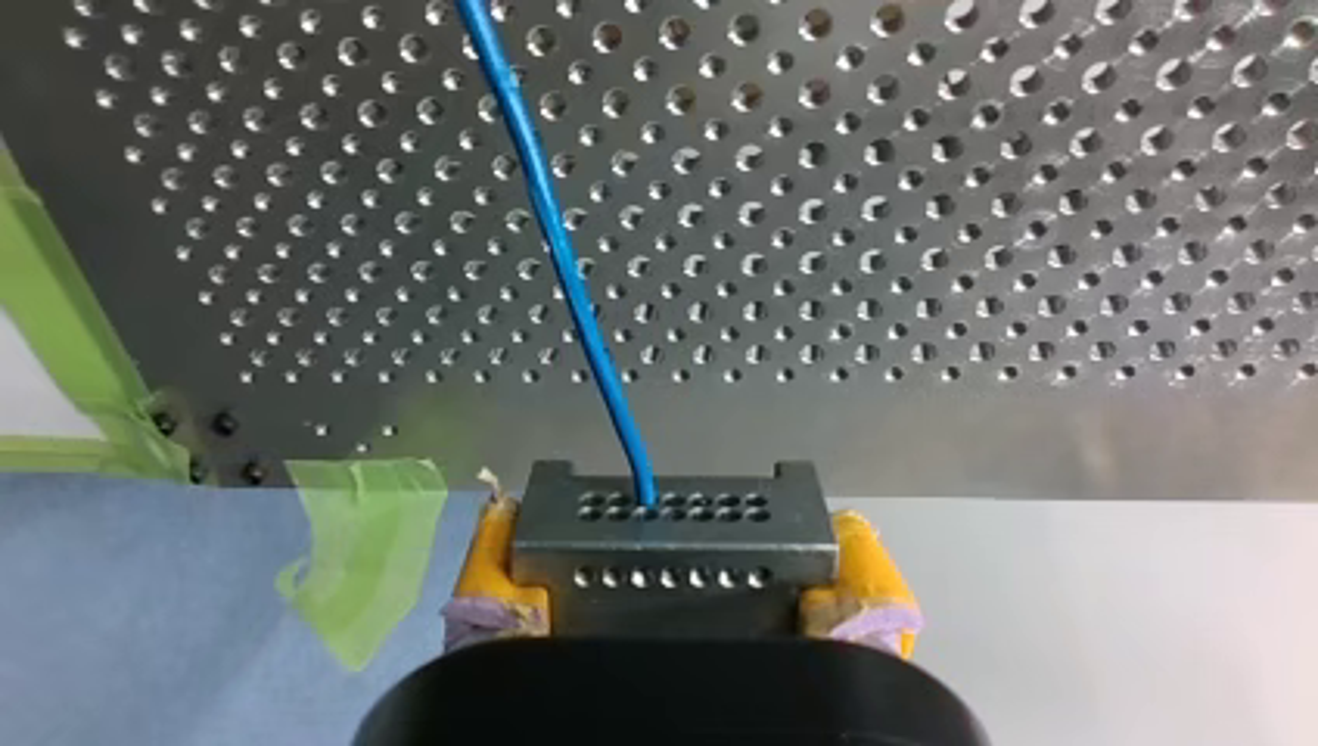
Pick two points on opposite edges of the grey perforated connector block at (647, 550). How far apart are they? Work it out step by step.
Physical size ≈ 3.9 cm
Edge pixels: (514, 550), (834, 550)
Size in pixels = 834 − 514 = 320 px
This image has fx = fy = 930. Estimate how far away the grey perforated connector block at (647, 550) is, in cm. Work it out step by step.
Depth = focal length × physical size ÷ size in pixels = 930 × 3.9 ÷ 320 = 11.3 cm
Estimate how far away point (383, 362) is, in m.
0.372
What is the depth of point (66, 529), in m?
0.554
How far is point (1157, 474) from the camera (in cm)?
36.3
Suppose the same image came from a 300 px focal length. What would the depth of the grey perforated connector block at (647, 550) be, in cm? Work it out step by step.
Depth = focal length × physical size ÷ size in pixels = 300 × 3.9 ÷ 320 = 3.7 cm
